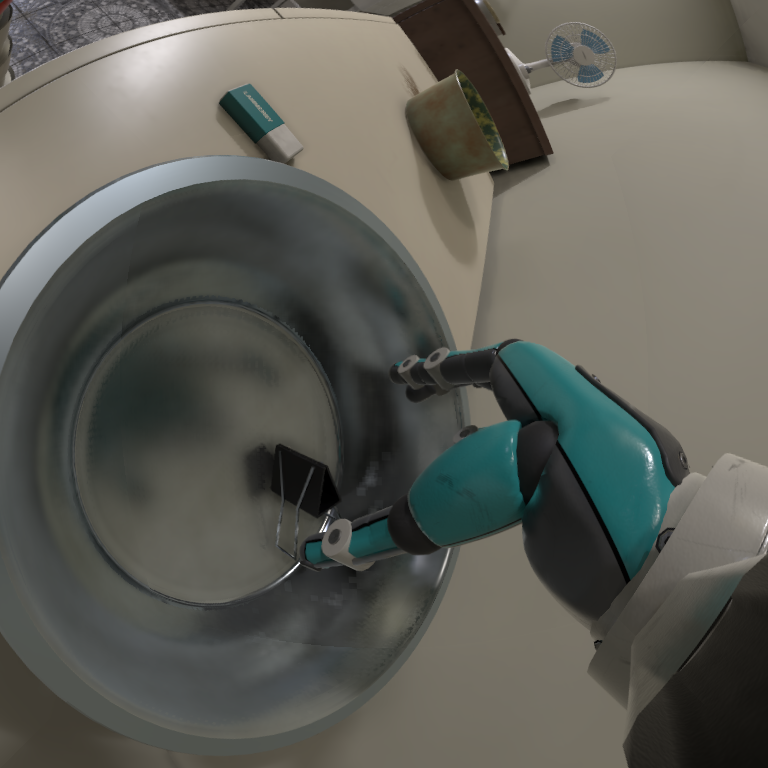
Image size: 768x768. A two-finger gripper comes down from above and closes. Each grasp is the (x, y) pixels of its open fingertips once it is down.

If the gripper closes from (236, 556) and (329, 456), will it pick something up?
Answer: Yes

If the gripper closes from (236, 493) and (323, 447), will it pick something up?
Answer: Yes

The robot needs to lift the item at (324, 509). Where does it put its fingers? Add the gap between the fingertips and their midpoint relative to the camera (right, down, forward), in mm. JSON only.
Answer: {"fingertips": [[237, 499], [335, 476]], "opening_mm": 60, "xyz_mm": [-45, 50, 154]}

